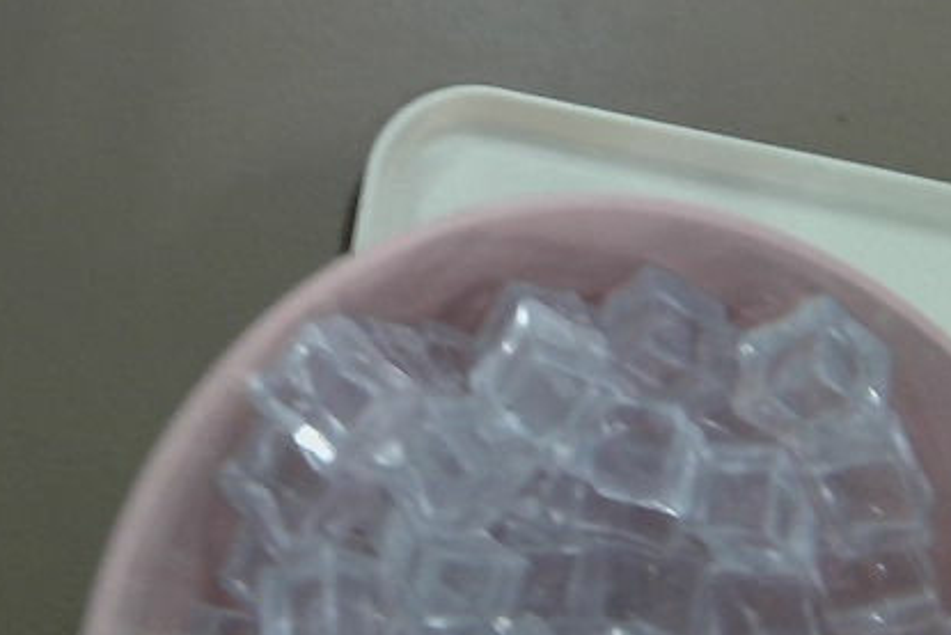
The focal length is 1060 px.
**Question:** Suppose a toy car drives from the ice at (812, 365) straight to the photo's right side. Does it have to cross the middle of the photo?
**Answer:** no

**Question:** In which direction, right or left, would the ice travel across the frame if it were taken away from the middle?
**Answer:** right

